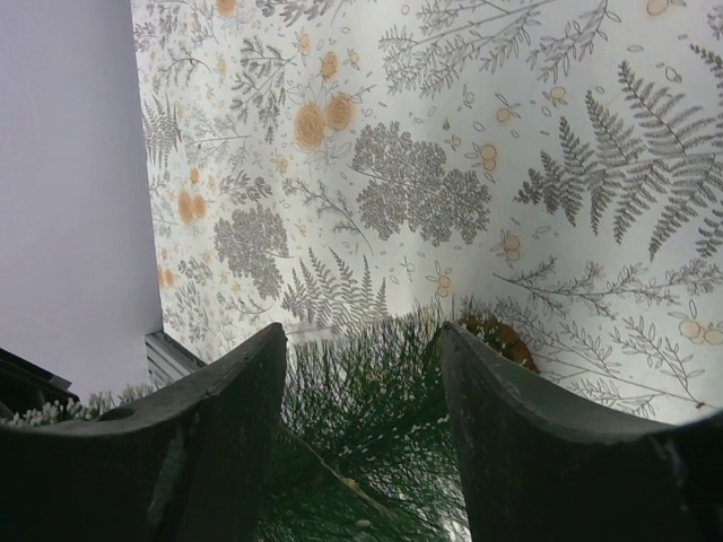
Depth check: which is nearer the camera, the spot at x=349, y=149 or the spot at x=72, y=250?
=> spot at x=349, y=149
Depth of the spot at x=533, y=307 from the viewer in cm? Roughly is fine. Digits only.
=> 28
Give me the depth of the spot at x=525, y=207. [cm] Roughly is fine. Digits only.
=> 27
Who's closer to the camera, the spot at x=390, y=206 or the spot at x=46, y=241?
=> spot at x=390, y=206
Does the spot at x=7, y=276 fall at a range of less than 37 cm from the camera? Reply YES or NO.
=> NO.
